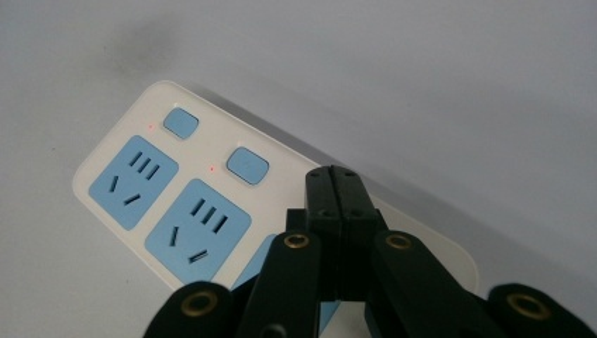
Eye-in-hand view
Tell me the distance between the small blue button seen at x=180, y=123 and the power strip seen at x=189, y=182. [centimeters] 3.0 cm.
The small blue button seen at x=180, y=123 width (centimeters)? 1.1 cm.
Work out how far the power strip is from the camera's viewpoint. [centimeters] 12.7 cm.
